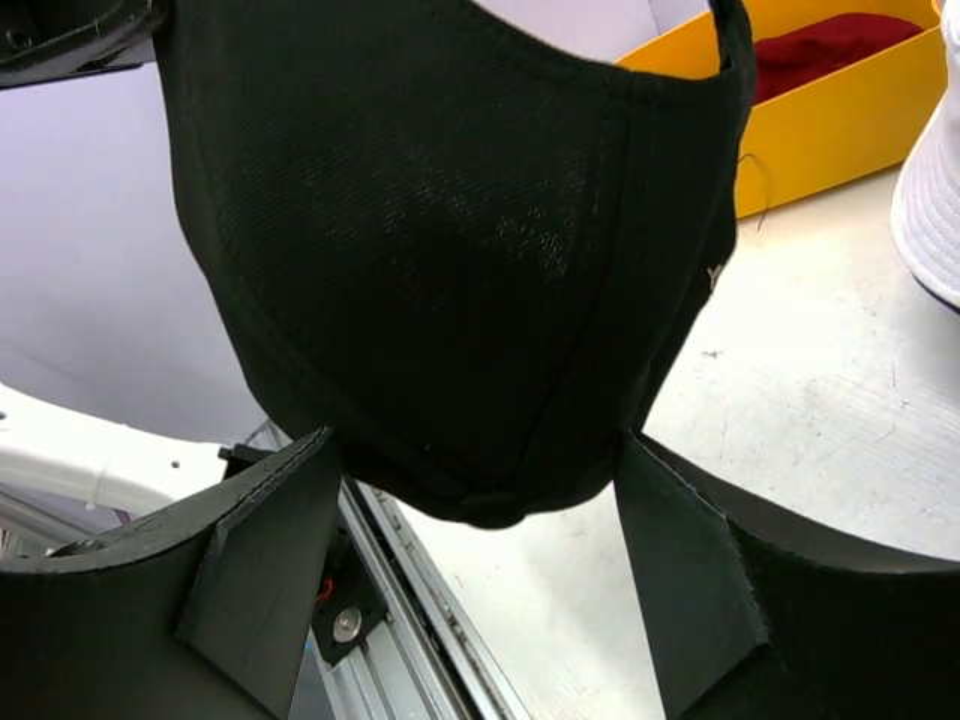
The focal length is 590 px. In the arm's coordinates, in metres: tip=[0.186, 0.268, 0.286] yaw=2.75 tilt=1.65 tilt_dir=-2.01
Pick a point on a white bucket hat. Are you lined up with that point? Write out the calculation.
White bucket hat: at (924, 213)
Going straight down, the gripper lands at: (465, 432)
Gap right in the picture ≈ 0.183 m
Gap up in the picture ≈ 0.193 m
Picture right, in the arm's axes = (cos(yaw), sin(yaw)) = (cos(2.75), sin(2.75)) = (-0.924, 0.382)
Picture up, in the arm's axes = (-sin(yaw), cos(yaw)) = (-0.382, -0.924)
Move = gap right * picture right + gap up * picture up = 0.183 * (-0.924, 0.382) + 0.193 * (-0.382, -0.924) = (-0.243, -0.108) m
Goal = tip + move = (0.186, 0.268) + (-0.243, -0.108) = (-0.057, 0.160) m
Length of the move = sqrt((-0.243)^2 + (-0.108)^2) = 0.266 m
Lined up (within 0.02 m)? 0.266 >= 0.02, so no
